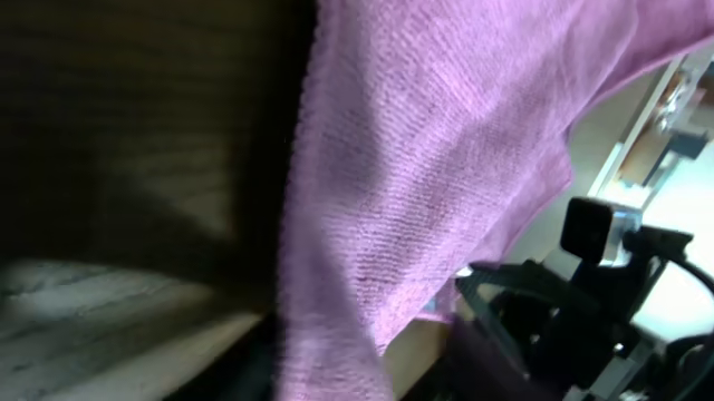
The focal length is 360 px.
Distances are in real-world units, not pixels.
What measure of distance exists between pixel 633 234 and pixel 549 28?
0.161 m

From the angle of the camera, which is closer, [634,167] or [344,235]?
[344,235]

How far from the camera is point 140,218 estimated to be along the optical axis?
0.064 metres

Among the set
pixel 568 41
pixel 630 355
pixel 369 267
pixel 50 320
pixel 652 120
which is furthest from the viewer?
pixel 652 120

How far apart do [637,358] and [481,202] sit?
0.151 metres

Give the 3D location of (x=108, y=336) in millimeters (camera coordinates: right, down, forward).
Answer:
(-49, 27, 70)

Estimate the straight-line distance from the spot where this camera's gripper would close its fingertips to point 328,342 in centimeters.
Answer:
1.0

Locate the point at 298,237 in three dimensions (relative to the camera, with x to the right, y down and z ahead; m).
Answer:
(-0.015, 0.009, 0.086)

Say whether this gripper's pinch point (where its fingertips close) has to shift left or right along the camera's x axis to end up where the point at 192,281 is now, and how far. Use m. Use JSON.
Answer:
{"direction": "left", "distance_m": 0.036}

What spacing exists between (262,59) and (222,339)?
72mm

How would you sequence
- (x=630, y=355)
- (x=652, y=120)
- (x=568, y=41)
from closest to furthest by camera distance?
(x=568, y=41), (x=630, y=355), (x=652, y=120)

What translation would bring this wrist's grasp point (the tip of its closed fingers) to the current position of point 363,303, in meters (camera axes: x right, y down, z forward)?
(0.002, -0.001, 0.020)

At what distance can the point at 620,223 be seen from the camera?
0.230 m

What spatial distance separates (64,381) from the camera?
0.067m

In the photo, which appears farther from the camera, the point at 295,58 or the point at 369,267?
the point at 369,267

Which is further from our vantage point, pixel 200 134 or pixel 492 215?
pixel 492 215

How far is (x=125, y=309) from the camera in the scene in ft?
0.229

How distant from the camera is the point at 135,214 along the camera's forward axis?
6.3 cm

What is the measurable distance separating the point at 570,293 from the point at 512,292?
0.035 metres

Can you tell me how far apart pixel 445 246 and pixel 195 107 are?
0.111 metres

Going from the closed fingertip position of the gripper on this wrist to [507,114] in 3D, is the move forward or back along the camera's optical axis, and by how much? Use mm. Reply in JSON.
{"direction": "forward", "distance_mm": 47}

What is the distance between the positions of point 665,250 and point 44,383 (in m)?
0.296

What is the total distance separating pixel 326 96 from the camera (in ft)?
0.253

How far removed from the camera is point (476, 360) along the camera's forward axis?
2.64 inches

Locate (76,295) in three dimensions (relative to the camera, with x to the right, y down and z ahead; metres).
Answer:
(-0.049, 0.016, 0.061)

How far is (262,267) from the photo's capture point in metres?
0.094

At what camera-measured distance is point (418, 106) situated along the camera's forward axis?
0.324ft
